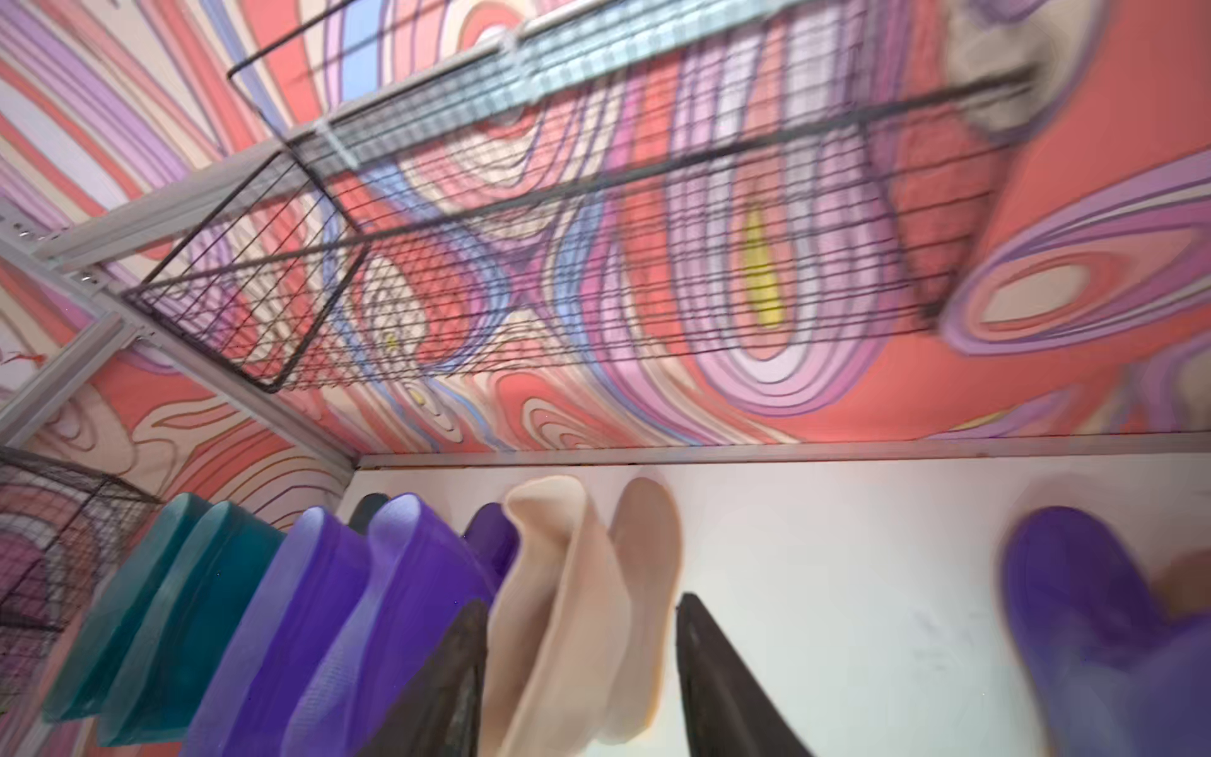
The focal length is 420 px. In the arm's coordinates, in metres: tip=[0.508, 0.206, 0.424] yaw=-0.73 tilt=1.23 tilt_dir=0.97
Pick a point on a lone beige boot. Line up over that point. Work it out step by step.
Lone beige boot: pixel (556, 591)
Going straight down, the gripper lands at: (734, 752)
Error right in the image ≈ -0.072 m
Error up in the image ≈ 0.058 m
Image right, in the arm's axes = (cos(yaw), sin(yaw)) = (cos(-0.73), sin(-0.73)) = (0.745, -0.667)
Image up, in the arm's axes = (-sin(yaw), cos(yaw)) = (0.667, 0.745)
Move = error right × image right + error up × image up = -0.072 × (0.745, -0.667) + 0.058 × (0.667, 0.745) = (-0.015, 0.091) m
New position = tip + move = (0.508, 0.206) + (-0.015, 0.091) = (0.493, 0.297) m
Length of the move = √((-0.015)² + 0.091²) = 0.092 m
Lined up before the move (within 0.02 m)? 0.092 ≥ 0.02, so no
